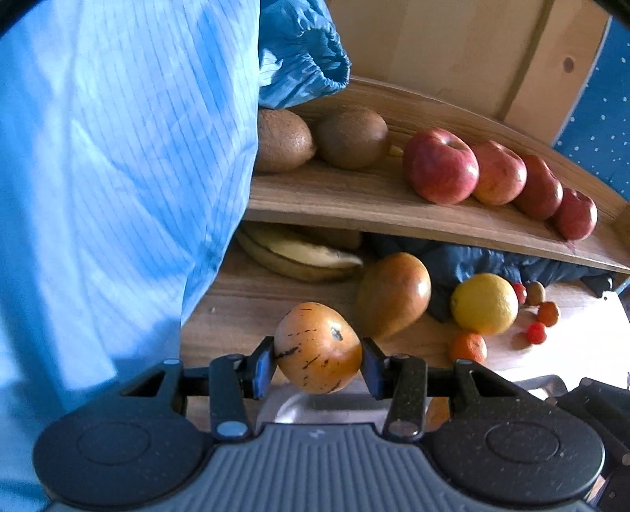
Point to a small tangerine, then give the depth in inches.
column 467, row 347, 7.9 inches
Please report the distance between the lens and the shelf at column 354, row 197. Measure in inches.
8.4 inches
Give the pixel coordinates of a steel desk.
Not in the image
